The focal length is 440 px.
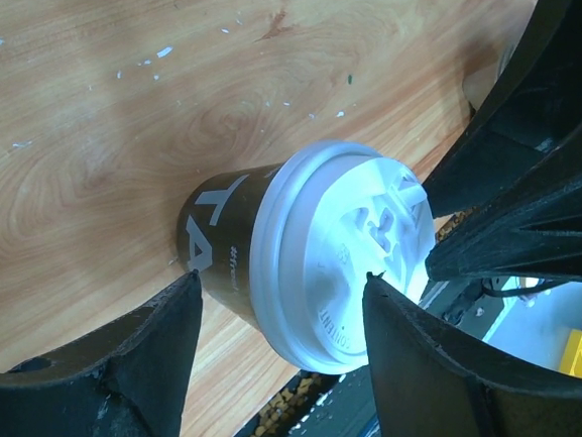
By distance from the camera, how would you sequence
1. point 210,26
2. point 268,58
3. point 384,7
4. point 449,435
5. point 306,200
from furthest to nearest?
point 384,7, point 268,58, point 210,26, point 306,200, point 449,435

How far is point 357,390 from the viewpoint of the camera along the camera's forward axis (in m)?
0.336

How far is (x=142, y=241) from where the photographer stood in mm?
215

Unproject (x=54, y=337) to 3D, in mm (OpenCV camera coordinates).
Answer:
(-106, 54, 192)

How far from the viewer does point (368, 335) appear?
0.436 ft

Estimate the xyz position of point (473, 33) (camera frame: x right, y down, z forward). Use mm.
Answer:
(163, -165, 394)

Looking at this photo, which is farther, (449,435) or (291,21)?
(291,21)

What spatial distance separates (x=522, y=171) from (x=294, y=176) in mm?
99

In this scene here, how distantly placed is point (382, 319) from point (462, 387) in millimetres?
50

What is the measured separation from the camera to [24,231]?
0.182 m

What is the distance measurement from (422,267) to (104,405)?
0.476 ft

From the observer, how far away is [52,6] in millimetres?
182

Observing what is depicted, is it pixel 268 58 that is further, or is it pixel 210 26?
pixel 268 58

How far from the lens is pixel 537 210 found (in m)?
0.140

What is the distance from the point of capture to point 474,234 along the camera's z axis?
15.1 centimetres

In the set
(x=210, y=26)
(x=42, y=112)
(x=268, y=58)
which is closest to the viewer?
(x=42, y=112)

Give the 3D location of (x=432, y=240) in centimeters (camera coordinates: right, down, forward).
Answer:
(6.0, 0.9, 18.5)

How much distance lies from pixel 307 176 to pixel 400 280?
0.061m

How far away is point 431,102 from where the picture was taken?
0.362 metres

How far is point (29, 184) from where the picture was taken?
18.1cm

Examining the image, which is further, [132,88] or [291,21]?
[291,21]

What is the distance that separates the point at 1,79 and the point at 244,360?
0.620 ft

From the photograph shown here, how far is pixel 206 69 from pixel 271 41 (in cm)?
4.8
